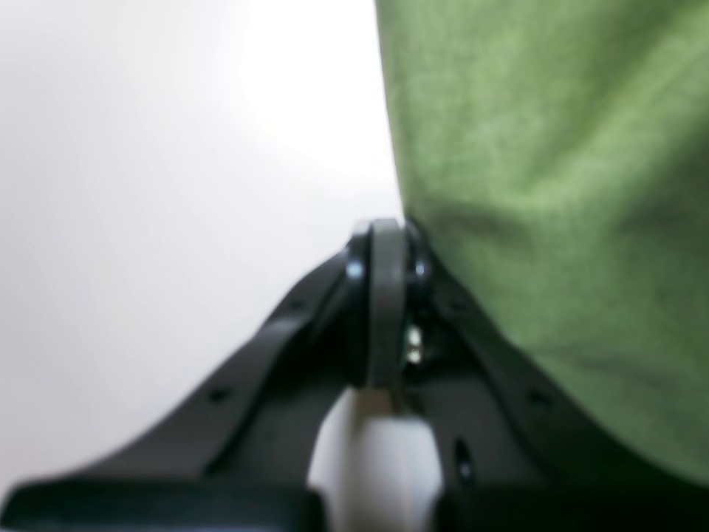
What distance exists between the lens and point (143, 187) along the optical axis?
12.6 cm

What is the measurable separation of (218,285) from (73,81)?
81 millimetres

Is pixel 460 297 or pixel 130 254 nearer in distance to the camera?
pixel 460 297

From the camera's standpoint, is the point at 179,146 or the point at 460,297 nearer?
the point at 460,297

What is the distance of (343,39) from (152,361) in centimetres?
11.0

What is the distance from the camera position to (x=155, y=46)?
125mm

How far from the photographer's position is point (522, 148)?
0.367 ft

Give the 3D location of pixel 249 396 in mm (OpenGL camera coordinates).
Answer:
(-16, -20, -62)

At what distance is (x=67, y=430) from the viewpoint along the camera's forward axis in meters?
0.131

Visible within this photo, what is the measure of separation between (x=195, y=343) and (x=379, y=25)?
0.346 ft

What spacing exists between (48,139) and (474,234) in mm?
137

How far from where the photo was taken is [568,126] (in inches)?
4.36

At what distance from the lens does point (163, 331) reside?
125 mm

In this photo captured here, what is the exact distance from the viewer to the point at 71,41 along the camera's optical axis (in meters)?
0.131

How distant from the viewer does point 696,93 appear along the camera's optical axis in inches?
4.08

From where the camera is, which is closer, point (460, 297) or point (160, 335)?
point (460, 297)

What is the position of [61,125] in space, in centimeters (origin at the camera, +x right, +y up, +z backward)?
(-9.2, 4.4, -13.2)

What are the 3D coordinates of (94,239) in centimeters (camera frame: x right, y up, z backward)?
(-8.1, 0.8, -13.0)

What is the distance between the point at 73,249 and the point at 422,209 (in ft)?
0.361

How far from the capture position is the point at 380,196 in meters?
0.111

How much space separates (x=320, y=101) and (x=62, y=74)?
0.086 metres
